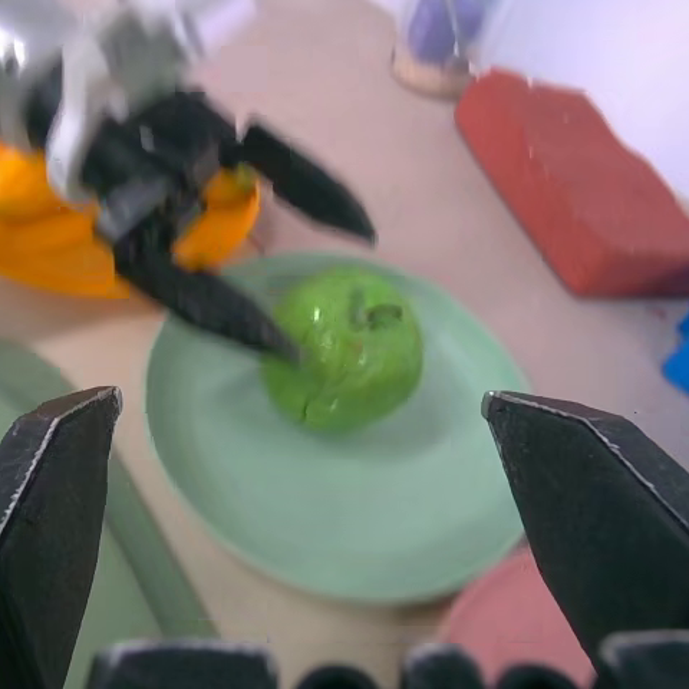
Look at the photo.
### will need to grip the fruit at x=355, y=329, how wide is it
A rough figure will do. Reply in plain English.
About 7 centimetres, judging by the image.

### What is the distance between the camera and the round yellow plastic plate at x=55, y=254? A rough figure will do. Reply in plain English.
Approximately 31 centimetres.

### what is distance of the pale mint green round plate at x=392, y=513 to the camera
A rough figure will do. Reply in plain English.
Depth: 24 centimetres.

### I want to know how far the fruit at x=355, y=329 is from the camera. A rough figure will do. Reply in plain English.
It's 23 centimetres away.

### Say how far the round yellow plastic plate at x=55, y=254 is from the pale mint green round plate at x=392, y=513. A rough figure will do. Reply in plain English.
It comes to 22 centimetres.

